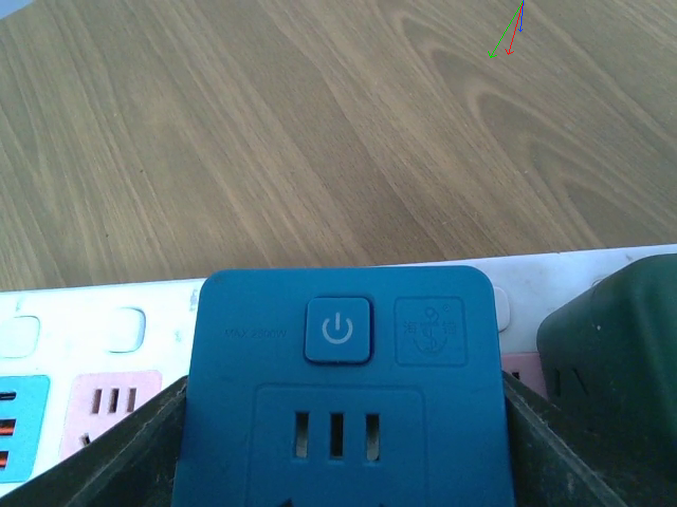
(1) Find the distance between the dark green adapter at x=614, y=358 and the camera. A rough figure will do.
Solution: Roughly 3 inches.
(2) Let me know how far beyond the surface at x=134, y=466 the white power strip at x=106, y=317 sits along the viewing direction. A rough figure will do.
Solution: Close to 3 inches.
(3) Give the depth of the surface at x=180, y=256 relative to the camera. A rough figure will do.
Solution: Looks like 7 inches.
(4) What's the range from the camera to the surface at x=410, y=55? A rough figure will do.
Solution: I'd say 8 inches.
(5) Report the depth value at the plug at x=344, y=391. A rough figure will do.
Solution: I'd estimate 3 inches.
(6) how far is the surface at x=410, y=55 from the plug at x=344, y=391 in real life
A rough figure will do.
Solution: That's roughly 7 inches.
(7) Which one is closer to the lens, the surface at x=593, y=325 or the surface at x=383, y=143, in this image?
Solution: Closer: the surface at x=593, y=325
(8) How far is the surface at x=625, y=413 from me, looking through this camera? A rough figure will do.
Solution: 3 inches, roughly.
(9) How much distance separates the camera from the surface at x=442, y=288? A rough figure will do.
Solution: Its depth is about 3 inches.
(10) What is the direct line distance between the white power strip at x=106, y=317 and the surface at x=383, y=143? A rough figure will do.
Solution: About 5 inches apart.
